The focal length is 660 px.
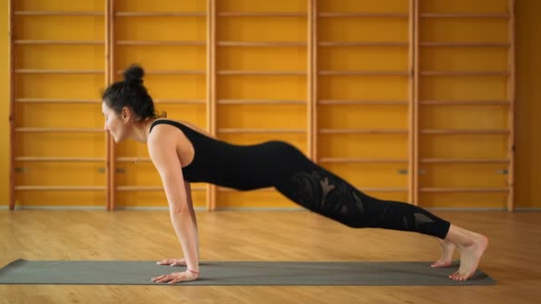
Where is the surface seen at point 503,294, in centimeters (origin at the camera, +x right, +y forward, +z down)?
(87, 246, 53)

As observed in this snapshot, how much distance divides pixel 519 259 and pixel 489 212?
2652 mm

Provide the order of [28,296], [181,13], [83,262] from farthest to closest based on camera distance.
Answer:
1. [181,13]
2. [83,262]
3. [28,296]

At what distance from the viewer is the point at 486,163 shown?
6146 millimetres

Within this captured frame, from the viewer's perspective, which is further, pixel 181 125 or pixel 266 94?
pixel 266 94

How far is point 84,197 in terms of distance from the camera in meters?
6.17

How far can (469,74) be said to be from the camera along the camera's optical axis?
20.0 feet

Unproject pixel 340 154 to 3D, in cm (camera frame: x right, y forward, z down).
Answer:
(66, 617, 3)

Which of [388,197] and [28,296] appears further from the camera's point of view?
[388,197]

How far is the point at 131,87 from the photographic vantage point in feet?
8.61

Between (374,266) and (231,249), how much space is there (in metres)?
0.95

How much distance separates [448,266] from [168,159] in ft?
4.60

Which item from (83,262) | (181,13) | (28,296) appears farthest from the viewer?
(181,13)

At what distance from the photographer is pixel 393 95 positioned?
614cm

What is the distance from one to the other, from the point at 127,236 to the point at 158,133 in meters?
1.88

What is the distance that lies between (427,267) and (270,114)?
10.9 ft

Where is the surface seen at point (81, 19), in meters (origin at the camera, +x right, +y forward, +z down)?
(-1.76, 6.11, -1.23)

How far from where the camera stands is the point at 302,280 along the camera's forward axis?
2.69 metres

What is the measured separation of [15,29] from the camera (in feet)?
20.0

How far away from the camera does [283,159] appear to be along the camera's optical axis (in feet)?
7.96

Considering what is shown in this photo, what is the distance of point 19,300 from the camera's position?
7.54 ft

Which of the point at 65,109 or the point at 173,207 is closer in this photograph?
the point at 173,207

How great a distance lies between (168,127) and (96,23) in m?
3.94
